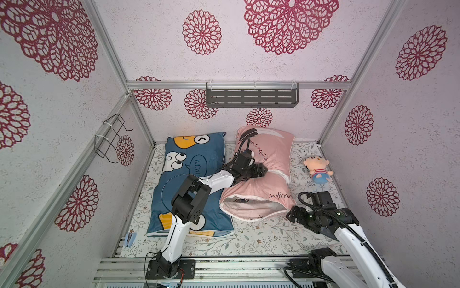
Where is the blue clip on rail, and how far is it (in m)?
(130, 237), 0.821 m
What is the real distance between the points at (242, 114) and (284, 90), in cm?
27.8
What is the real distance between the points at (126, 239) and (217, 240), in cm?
41.2
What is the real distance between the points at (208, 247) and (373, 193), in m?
0.817
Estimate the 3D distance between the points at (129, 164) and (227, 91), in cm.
68.2
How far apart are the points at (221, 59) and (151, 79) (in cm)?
38.5
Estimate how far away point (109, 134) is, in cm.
80.2
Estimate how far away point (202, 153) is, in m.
1.060
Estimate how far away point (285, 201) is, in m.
0.789
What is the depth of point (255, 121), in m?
1.174
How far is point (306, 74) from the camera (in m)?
0.930
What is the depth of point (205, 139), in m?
1.121
